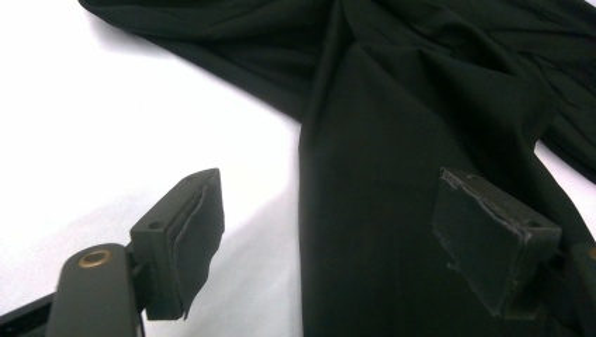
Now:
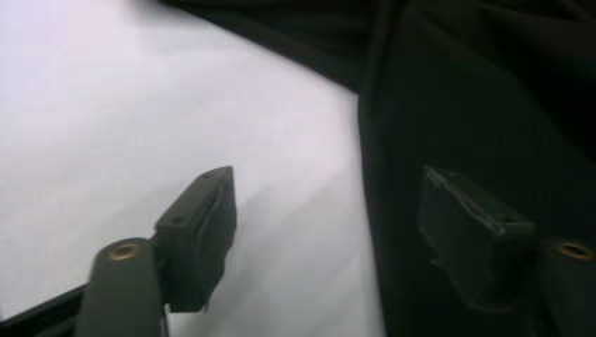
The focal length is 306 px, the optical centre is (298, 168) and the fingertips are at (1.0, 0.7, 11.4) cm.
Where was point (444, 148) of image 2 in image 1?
[376, 176]
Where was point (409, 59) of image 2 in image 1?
[352, 92]
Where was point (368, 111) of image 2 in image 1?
[310, 141]
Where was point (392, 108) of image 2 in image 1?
[330, 139]
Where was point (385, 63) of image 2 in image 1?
[329, 96]
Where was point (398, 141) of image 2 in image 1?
[332, 170]
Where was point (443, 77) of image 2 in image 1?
[381, 110]
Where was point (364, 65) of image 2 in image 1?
[309, 97]
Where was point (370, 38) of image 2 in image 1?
[316, 72]
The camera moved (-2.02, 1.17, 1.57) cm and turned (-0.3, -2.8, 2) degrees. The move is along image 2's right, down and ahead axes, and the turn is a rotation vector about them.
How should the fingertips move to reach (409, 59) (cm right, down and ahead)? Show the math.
Same point in image 1: (352, 92)
Lens distortion: small
Without the rotation = (352, 92) rotated by (0.3, 2.8, -2) degrees = (365, 87)
Shift in x = 365 - 409 = -44 px
Pixels from centre = 365 - 298 = 67 px
Depth = (focal length * move right - pixels from centre * move ahead) / shift = (306 * (-2.02) - 67 * 1.57) / (-44) = (-618.12 - 105.19) / (-44) = -723.31 / (-44) = 16.4 cm
Right of the camera = (x - centre x) * depth / focal length = (409 - 298) * 16.4 / 306 = 5.9 cm
Down from the camera = (y - centre y) * depth / focal length = (59 - 168) * 16.4 / 306 = -5.8 cm
From the fingertips = (right, down, depth) - fingertips = (5.9, -5.8, 16.4) - (1.0, 0.7, 11.4) = (4.9, -6.5, 5.0) cm
Between the fingers? no
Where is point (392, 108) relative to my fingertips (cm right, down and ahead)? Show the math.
Same point in image 1: (330, 139)
Lens distortion: small
Without the rotation = (330, 139) rotated by (0.3, 2.8, -2) degrees = (344, 136)
Shift in x = 344 - 392 = -48 px
Pixels from centre = 344 - 298 = 46 px
Depth = (focal length * move right - pixels from centre * move ahead) / shift = (306 * (-2.02) - 46 * 1.57) / (-48) = (-618.12 - 72.22) / (-48) = -690.34 / (-48) = 14.4 cm
Right of the camera = (x - centre x) * depth / focal length = (392 - 298) * 14.4 / 306 = 4.4 cm
Down from the camera = (y - centre y) * depth / focal length = (108 - 168) * 14.4 / 306 = -2.8 cm
From the fingertips = (right, down, depth) - fingertips = (4.4, -2.8, 14.4) - (1.0, 0.7, 11.4) = (3.4, -3.5, 3.0) cm
Between the fingers? no
